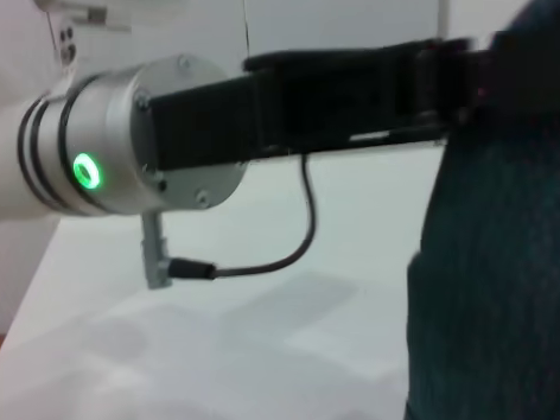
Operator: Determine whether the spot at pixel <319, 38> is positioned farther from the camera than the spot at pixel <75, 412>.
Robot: yes
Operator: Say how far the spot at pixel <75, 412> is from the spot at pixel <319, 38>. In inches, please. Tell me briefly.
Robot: Around 40.9 inches.
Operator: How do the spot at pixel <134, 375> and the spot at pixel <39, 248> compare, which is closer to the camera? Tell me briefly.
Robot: The spot at pixel <134, 375> is closest.
